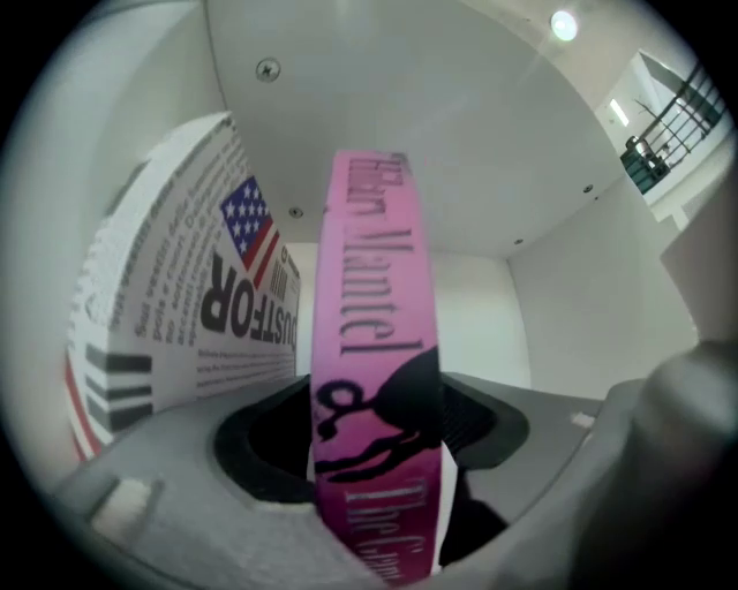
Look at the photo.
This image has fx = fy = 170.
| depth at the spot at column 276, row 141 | 94 mm |
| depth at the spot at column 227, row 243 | 63 mm |
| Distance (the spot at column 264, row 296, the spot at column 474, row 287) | 268 mm |
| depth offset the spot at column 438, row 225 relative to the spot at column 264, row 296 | 93 mm |
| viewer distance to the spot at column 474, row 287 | 244 mm |
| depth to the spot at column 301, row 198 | 152 mm |
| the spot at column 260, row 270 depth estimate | 98 mm |
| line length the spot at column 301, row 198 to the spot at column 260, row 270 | 94 mm |
